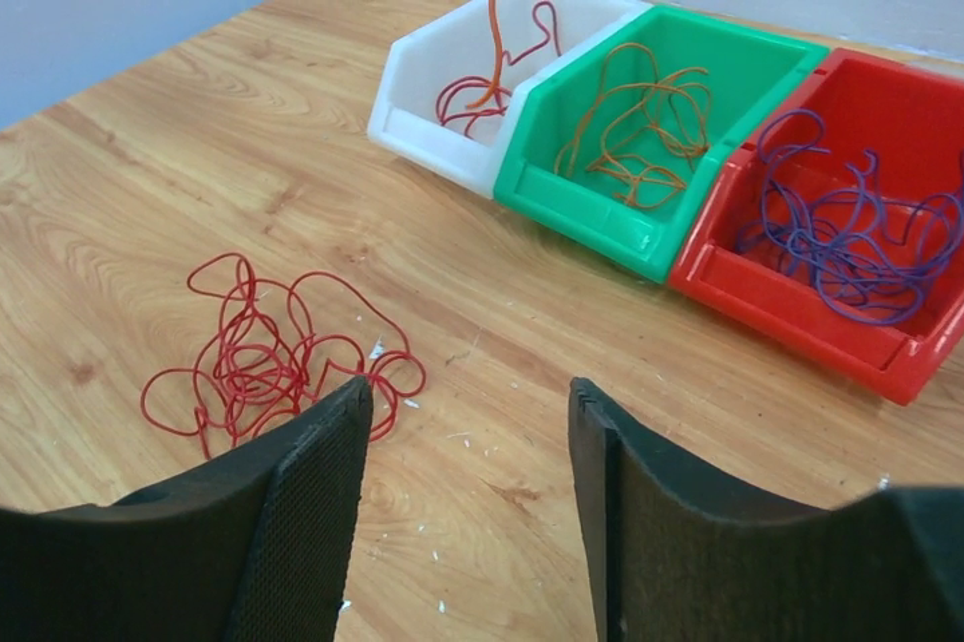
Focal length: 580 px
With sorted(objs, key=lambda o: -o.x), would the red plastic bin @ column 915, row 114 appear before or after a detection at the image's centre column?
before
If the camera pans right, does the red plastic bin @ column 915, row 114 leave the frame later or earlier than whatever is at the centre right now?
later
